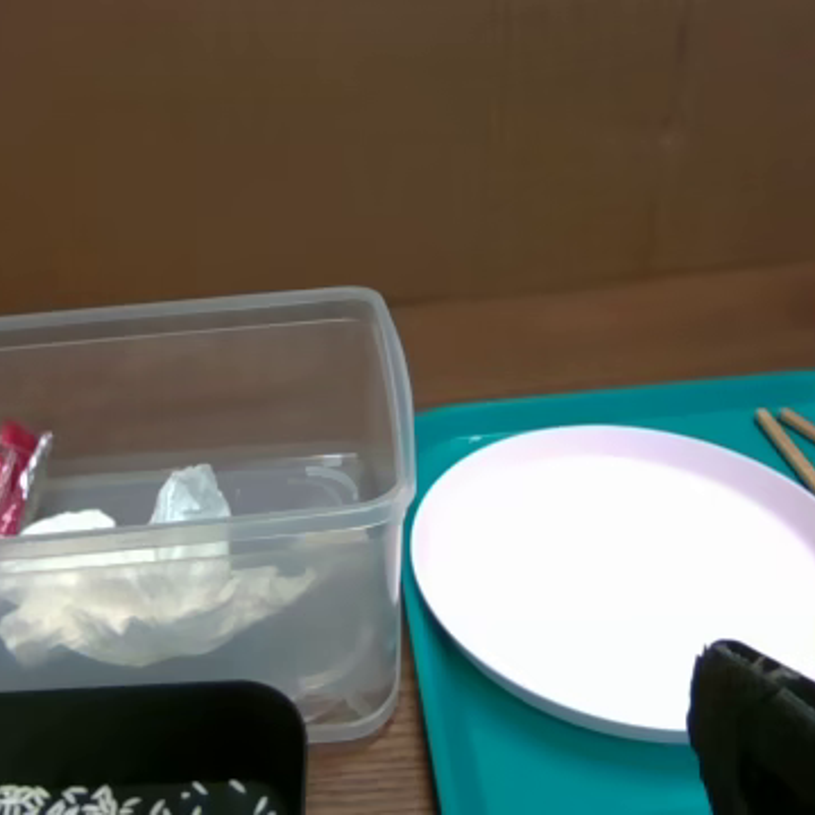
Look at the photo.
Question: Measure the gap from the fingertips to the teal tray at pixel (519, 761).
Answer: About 19.8 centimeters.

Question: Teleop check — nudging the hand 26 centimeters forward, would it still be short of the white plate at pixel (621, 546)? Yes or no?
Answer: No.

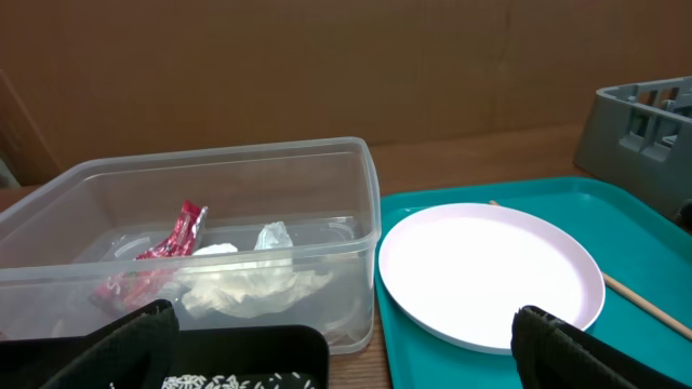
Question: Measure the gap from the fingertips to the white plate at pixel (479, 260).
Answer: About 27.9 centimeters.

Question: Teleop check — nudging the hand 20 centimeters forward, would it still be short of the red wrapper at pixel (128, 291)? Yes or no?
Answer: No.

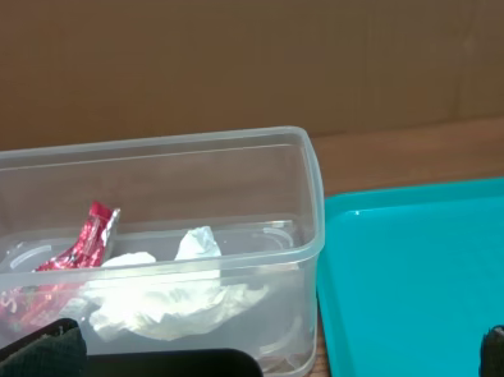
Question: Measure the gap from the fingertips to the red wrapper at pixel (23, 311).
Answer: About 20.8 centimeters.

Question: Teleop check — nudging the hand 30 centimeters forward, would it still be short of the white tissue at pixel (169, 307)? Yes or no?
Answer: No.

